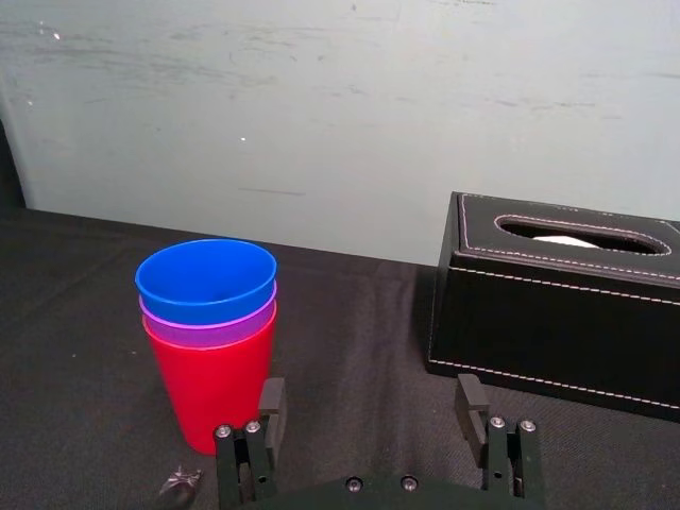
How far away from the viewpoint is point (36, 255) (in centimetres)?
40.4

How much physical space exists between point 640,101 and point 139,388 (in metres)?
0.718

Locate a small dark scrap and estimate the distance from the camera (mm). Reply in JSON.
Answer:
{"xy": [174, 487], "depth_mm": 206}

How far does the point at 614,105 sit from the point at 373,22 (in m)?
0.371

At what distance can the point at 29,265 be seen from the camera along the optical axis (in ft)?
1.269

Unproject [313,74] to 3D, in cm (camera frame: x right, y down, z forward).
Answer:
(-4.7, -29.0, 64.8)

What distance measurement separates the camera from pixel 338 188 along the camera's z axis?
28.44 inches

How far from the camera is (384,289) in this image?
39.2 cm

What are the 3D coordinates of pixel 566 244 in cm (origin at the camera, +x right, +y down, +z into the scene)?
(14.6, -1.1, 27.2)

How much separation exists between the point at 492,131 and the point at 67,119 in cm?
73.4

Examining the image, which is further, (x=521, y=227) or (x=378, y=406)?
(x=521, y=227)

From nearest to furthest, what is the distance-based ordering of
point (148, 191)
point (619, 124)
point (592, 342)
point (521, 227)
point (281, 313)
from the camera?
point (592, 342) → point (521, 227) → point (281, 313) → point (619, 124) → point (148, 191)

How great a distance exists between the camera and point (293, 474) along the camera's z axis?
0.219 m

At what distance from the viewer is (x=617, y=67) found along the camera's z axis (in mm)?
582

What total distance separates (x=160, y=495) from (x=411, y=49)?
0.620 metres

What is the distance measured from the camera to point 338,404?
0.264 metres

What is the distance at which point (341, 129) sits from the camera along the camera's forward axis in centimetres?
67.7

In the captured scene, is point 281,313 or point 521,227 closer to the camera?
point 521,227
